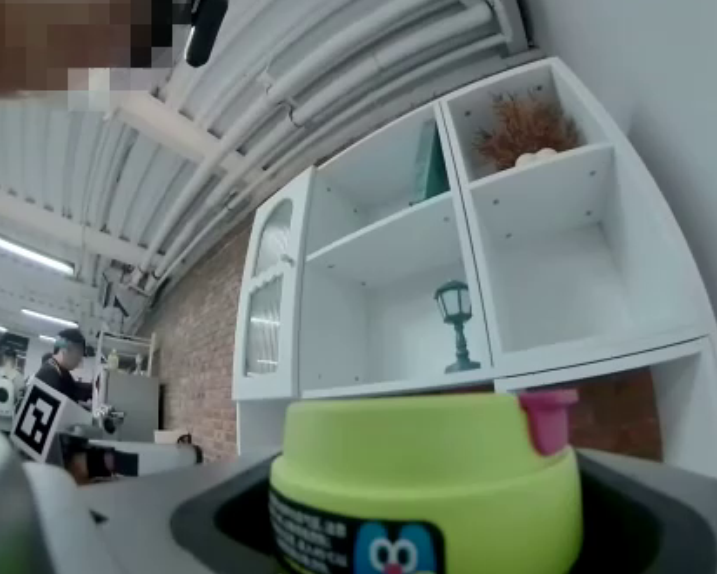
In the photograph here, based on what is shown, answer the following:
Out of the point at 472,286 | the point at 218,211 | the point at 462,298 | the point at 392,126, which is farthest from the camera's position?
the point at 218,211

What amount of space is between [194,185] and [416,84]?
1453 mm

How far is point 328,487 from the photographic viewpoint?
0.06 meters

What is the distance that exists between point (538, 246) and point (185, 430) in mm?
2454

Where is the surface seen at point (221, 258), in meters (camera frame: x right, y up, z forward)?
(-1.070, 0.236, 2.049)

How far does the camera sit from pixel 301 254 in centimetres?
67.3

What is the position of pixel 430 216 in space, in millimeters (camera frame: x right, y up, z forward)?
(138, 143, 504)

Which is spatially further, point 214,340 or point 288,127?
point 214,340

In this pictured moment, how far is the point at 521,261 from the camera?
548 mm

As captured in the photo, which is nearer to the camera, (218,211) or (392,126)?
(392,126)

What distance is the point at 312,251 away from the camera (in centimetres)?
70.6

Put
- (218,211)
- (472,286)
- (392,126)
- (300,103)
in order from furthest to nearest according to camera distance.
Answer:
(218,211) > (300,103) > (392,126) > (472,286)

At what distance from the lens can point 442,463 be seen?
2.07 inches

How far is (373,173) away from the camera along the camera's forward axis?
79.9 cm

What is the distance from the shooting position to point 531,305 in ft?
1.65

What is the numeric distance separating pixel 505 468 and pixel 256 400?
27.31 inches

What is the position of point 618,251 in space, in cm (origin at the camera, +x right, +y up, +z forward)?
(51.7, 9.3, 37.4)

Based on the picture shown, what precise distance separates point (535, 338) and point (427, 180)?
1.335ft

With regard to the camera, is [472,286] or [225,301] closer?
[472,286]

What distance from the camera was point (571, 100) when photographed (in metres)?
0.38

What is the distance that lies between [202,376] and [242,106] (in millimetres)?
1796

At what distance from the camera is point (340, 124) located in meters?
1.32

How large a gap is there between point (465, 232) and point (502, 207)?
134mm
